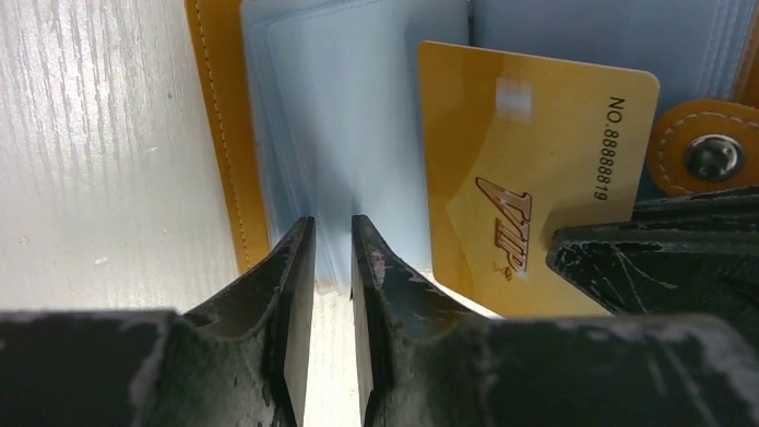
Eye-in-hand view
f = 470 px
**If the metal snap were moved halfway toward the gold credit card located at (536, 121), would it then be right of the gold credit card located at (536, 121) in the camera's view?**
Yes.

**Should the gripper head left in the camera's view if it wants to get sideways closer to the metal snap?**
No.

